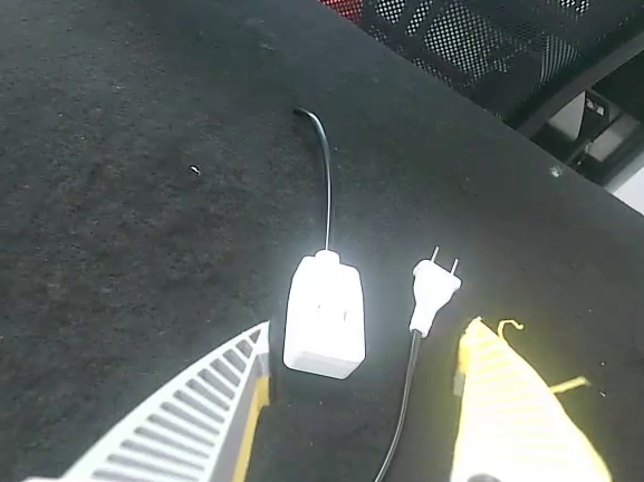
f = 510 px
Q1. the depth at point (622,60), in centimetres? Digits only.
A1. 44.9

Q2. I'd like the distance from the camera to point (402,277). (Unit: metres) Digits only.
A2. 0.267

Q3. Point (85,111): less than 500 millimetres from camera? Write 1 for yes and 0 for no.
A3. 1

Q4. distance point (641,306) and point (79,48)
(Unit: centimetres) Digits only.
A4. 37.4

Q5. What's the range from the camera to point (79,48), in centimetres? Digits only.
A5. 28.7

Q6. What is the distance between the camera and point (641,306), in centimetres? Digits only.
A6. 32.6

